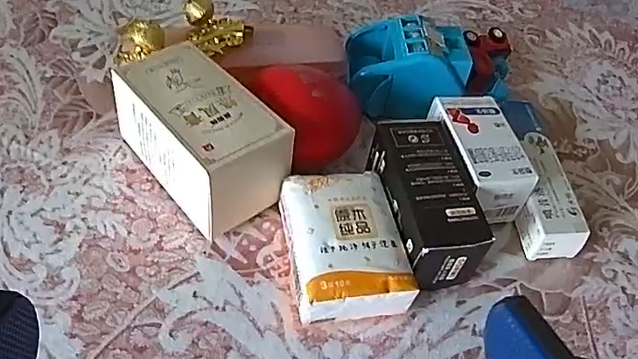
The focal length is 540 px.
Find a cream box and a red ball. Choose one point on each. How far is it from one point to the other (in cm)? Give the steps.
Cream box: at (206, 139), depth ≈ 25.2 cm
Red ball: at (309, 100), depth ≈ 28.2 cm
Difference across the image ≈ 5.5 cm
Depth difference = 28.2 - 25.2 = 3.0 cm
Total distance = sqrt(difference across the image^2 + depth difference^2) = sqrt(5.5^2 + 3.0^2) = 6.3 cm
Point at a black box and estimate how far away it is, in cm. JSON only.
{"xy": [416, 158], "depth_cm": 26.6}
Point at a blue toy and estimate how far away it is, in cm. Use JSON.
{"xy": [406, 60], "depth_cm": 31.7}
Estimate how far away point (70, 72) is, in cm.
36.8
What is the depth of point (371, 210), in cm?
25.6
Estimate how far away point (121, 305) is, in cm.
24.3
